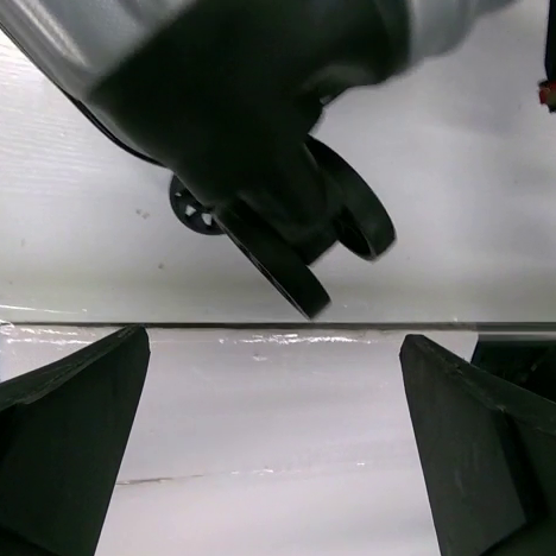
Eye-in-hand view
do i go right to grab the black twin caster wheel at x=351, y=207?
yes
At what distance from the camera does the black twin caster wheel at x=351, y=207 appear?
~17 cm
